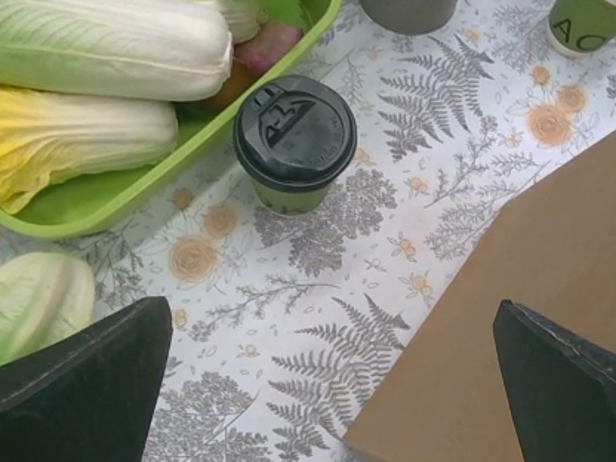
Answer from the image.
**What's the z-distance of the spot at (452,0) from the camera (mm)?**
558 mm

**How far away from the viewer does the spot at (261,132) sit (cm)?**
42 cm

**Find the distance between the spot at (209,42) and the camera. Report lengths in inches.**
16 in

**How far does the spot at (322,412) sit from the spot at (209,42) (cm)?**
30 cm

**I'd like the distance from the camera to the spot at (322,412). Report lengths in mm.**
473 mm

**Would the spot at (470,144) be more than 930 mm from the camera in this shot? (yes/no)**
no

